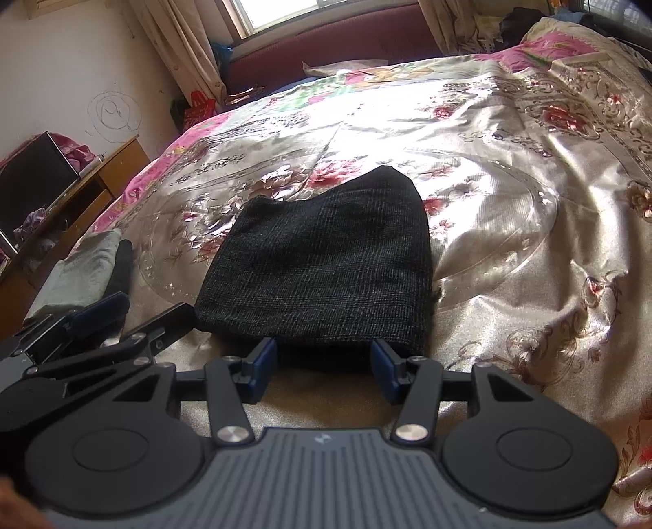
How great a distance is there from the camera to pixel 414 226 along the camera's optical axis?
0.926 ft

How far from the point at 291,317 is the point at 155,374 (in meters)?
0.173

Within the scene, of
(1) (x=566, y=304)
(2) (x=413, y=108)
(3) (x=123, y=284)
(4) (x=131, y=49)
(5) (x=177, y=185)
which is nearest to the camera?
(1) (x=566, y=304)

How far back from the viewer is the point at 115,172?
1289 millimetres

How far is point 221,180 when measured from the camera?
2.030ft

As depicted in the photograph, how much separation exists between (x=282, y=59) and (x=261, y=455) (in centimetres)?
241.9

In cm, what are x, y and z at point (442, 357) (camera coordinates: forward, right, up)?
(21.6, 9.1, -6.4)

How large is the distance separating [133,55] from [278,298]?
9.064 feet

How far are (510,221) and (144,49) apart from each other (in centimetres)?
294.9

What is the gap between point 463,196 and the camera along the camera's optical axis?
0.328 meters

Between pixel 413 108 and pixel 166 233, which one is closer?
pixel 166 233

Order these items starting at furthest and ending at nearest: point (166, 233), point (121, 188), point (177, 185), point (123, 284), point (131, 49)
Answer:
point (131, 49), point (121, 188), point (177, 185), point (166, 233), point (123, 284)

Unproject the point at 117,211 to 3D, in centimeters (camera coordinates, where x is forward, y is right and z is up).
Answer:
(87.3, -72.8, 22.1)

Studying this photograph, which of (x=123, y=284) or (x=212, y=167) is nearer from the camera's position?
(x=123, y=284)

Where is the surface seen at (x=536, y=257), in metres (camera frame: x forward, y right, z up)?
(0.229, 0.195, 0.015)

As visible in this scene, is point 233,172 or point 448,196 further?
point 233,172

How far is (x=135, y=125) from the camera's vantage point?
1858mm

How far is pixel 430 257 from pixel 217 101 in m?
2.394

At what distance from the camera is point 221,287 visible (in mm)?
284

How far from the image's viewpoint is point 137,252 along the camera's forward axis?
1.724 feet

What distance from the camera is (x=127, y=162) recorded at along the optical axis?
1.347 m

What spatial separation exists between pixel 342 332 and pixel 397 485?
0.171 m

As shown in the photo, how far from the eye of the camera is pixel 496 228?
272mm
